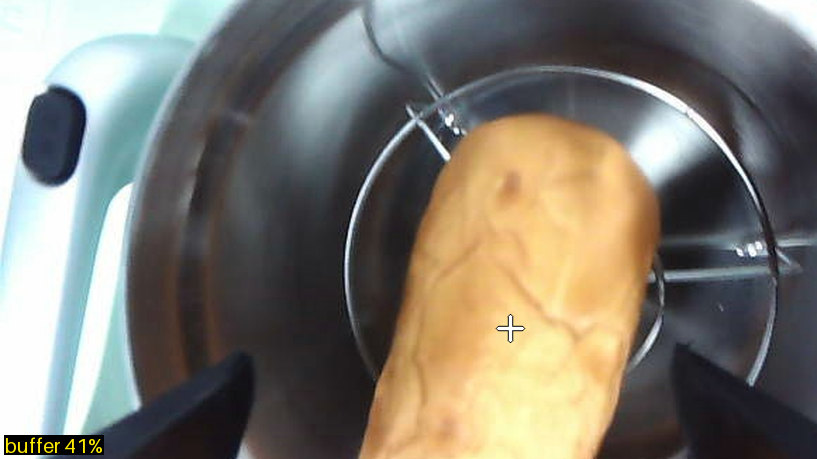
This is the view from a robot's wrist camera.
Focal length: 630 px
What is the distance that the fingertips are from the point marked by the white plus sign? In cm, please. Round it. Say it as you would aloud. Two centimetres
